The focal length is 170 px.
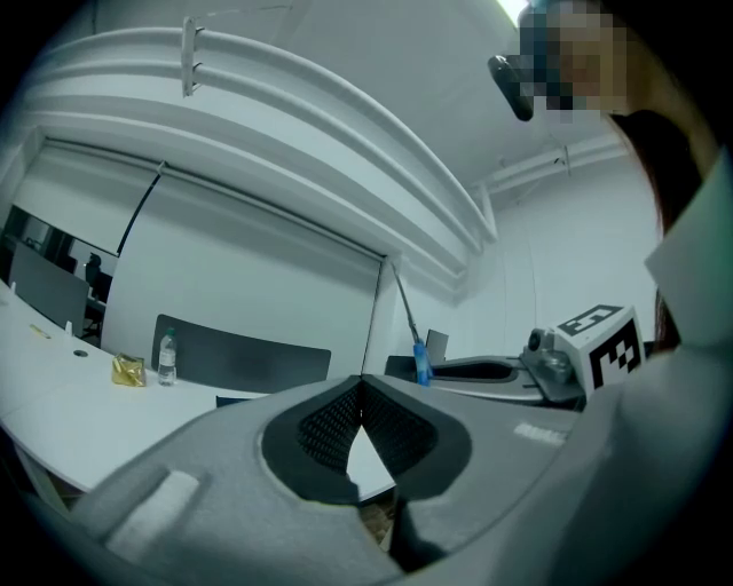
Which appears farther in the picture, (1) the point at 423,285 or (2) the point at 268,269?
(1) the point at 423,285

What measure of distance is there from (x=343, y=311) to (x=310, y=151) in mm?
1081

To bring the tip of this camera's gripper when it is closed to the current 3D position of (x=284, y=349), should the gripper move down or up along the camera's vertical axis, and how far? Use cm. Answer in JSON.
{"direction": "down", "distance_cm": 22.0}

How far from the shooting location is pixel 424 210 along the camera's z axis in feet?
4.805

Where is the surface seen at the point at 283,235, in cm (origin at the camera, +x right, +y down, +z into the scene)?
(-53.1, -36.8, 103.9)

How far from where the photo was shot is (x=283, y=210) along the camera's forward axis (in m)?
1.023

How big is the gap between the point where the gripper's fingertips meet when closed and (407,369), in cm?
124.5

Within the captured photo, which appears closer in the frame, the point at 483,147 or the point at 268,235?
the point at 268,235

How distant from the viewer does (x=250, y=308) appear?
894 millimetres

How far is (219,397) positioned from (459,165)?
9.105 feet

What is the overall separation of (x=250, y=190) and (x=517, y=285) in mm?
2471

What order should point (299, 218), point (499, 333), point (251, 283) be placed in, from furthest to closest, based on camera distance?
point (499, 333)
point (299, 218)
point (251, 283)

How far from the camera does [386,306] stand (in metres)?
1.316

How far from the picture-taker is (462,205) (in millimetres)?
1022

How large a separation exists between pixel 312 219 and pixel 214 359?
100.5 cm

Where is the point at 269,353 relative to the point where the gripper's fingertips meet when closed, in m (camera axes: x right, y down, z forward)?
(-0.439, 0.228, 0.592)

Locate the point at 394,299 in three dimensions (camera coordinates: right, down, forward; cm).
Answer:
(22.3, 6.0, 128.3)

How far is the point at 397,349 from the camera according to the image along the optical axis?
1.306 meters

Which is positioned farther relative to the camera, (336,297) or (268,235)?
(336,297)

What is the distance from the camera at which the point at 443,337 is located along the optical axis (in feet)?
4.298

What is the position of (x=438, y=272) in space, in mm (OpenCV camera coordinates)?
(762, -192, 1714)

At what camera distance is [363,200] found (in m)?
1.168

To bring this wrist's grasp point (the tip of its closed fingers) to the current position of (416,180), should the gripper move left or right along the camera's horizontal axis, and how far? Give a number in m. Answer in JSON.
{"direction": "right", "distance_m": 0.315}

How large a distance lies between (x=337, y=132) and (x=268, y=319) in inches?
43.39

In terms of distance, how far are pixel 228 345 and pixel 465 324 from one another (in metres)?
2.050

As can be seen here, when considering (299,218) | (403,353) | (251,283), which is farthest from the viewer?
(403,353)

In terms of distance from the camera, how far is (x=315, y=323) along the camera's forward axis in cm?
111.5
